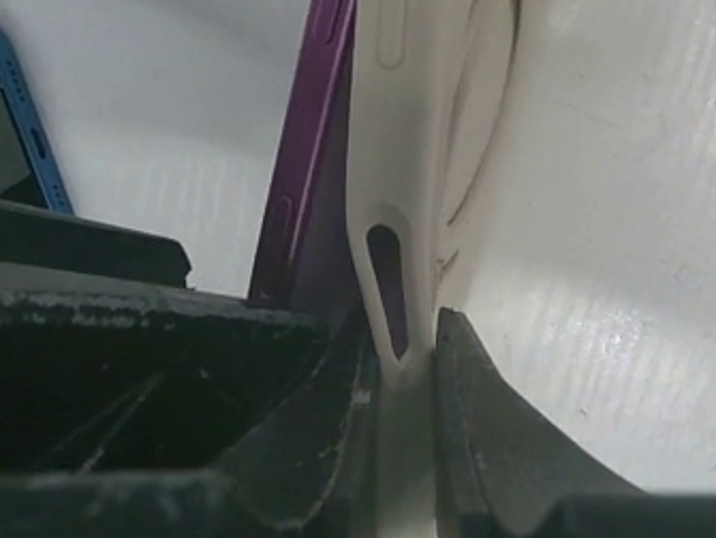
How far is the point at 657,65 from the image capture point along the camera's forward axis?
16.7 centimetres

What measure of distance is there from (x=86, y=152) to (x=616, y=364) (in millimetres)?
140

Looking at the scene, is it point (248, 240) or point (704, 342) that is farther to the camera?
point (248, 240)

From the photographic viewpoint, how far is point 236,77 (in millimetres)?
195

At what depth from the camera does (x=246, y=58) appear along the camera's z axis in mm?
192

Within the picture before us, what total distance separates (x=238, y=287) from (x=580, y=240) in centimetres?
8.6

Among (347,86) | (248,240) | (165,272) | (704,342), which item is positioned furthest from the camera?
(248,240)

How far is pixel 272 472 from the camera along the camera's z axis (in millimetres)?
81

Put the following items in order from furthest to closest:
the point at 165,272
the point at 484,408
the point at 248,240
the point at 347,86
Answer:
the point at 248,240 > the point at 165,272 > the point at 347,86 > the point at 484,408

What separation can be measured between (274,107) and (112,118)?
4.3cm

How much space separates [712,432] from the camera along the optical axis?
19.1 cm

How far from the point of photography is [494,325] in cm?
19.8

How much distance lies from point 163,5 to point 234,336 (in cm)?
10.9

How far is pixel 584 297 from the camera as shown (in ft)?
0.62

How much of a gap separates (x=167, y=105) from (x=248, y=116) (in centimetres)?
2.1

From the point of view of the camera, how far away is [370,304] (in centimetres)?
12.1

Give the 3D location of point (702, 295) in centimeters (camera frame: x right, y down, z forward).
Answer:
(7.7, 0.6, 18.1)

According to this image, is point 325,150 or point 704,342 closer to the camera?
point 325,150

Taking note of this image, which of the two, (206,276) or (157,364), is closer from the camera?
(157,364)

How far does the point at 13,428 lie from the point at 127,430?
0.01 meters

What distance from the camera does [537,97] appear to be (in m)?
0.18

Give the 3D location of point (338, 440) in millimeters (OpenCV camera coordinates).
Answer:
(-2, 18, 90)

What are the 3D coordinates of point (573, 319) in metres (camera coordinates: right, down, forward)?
(0.050, 0.012, 0.191)
